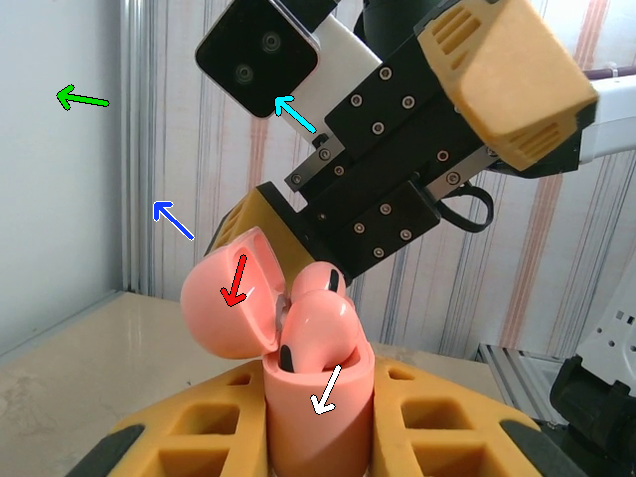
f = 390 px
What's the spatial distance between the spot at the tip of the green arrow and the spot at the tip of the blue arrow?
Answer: 251 millimetres
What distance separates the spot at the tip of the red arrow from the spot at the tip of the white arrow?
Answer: 24 millimetres
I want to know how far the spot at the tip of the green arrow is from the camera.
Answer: 652 millimetres
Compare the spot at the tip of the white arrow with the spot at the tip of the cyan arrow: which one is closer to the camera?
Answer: the spot at the tip of the white arrow
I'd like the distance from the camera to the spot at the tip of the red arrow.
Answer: 69 millimetres
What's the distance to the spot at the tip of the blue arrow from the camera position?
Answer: 799 millimetres
